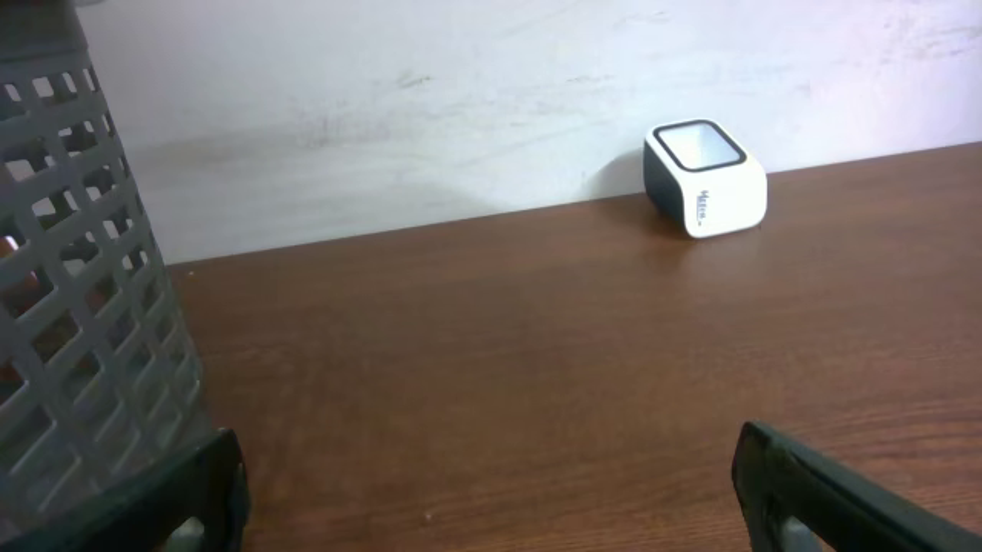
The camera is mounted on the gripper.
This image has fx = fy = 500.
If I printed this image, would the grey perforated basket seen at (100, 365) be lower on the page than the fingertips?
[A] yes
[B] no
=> B
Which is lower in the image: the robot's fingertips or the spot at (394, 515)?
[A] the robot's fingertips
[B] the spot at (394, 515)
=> B
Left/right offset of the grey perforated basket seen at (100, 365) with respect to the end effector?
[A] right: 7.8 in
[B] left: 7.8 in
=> B
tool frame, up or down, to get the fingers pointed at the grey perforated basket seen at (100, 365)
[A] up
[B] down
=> B
